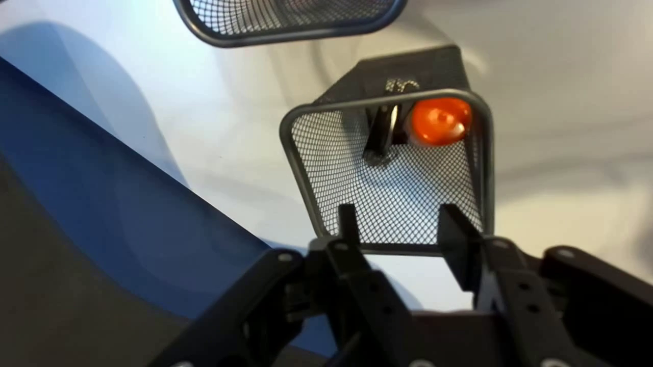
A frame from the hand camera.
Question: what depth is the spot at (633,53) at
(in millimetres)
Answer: roughly 226 millimetres

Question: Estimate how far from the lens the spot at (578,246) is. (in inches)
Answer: roughly 13 inches

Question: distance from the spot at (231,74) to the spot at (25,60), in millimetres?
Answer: roughly 210 millimetres

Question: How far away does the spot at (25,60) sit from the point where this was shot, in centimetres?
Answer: roughly 35 centimetres

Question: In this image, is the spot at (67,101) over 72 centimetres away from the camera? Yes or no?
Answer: no

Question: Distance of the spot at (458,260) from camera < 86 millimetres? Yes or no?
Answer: no

